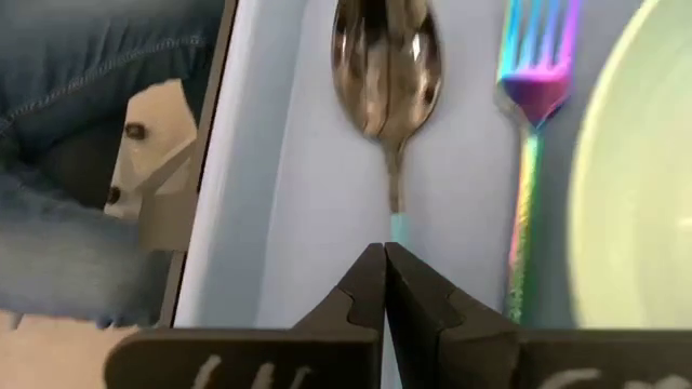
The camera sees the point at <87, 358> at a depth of 1.081 m.
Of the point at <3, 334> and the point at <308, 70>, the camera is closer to the point at <308, 70>.
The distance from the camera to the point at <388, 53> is 0.134 m.
